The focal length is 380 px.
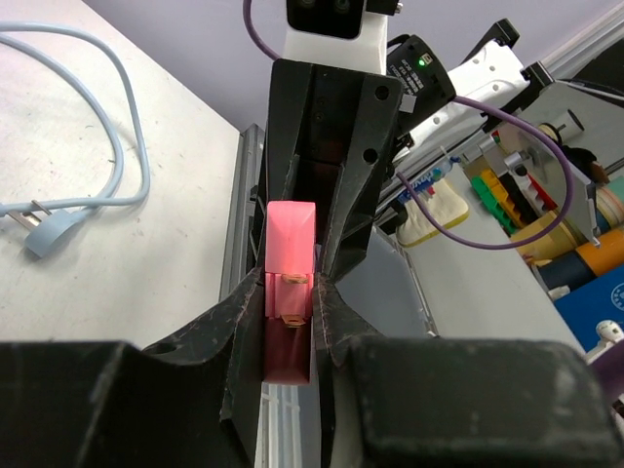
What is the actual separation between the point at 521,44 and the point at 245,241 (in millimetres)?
607

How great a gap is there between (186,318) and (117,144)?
0.667 feet

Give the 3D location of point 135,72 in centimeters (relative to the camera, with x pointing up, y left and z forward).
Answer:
(22.7, 23.4, 52.3)

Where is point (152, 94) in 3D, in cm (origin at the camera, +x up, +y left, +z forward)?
(19.9, 21.1, 52.7)

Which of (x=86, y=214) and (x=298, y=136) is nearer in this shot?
(x=298, y=136)

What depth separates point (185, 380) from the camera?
0.044 meters

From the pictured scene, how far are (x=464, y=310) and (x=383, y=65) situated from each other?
2177mm

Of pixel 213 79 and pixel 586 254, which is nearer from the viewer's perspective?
pixel 213 79

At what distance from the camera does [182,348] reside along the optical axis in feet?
0.245

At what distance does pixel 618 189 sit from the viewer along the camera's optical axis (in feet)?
7.158

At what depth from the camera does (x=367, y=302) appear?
0.694 meters

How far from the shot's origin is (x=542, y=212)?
2.530 meters

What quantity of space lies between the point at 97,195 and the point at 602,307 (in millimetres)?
2260

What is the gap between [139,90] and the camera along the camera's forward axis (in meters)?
0.506

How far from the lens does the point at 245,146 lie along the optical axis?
0.657 metres

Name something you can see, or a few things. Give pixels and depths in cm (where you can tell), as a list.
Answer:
- pink plug (291, 239): 12.6 cm
- pale blue cable (118, 146)

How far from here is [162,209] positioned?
415 millimetres

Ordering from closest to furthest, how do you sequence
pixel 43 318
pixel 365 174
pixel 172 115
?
pixel 365 174, pixel 43 318, pixel 172 115
